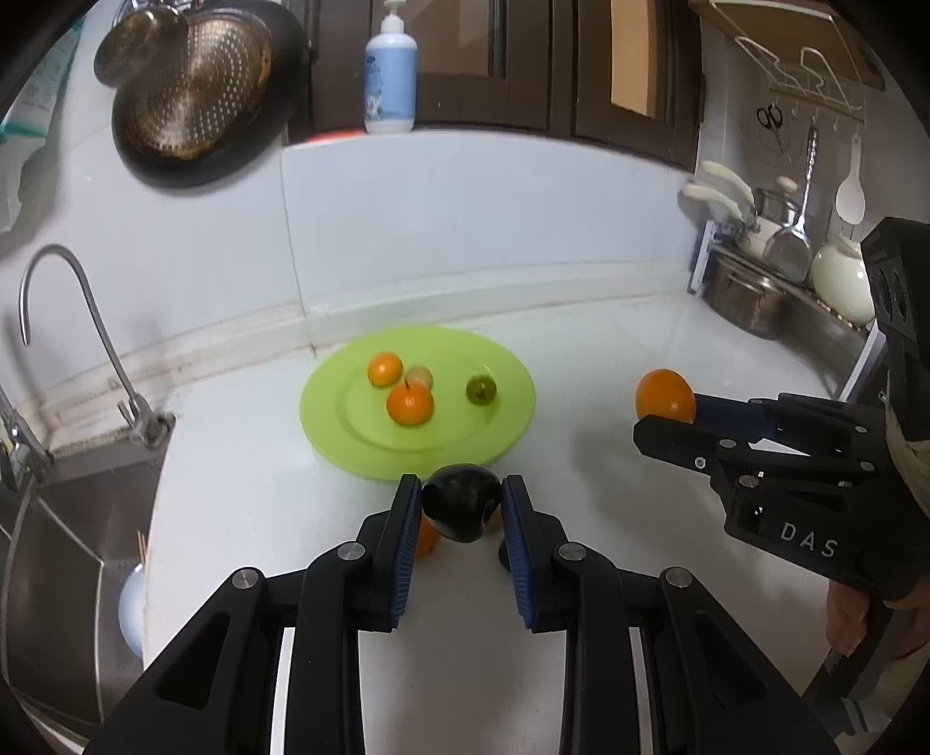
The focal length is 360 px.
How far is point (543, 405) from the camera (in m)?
0.342
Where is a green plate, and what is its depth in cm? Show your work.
Pixel: (347, 423)
Edge pixels: (303, 428), (529, 375)
Span in the image = sqrt((529 - 303)^2 + (428 - 375)^2) = 232 px
Physical span ≈ 21.6 cm
Depth = focal length * physical span / span in the image = 360 * 21.6 / 232 = 33.5 cm
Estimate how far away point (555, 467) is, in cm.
28.3
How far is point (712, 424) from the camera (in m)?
0.144
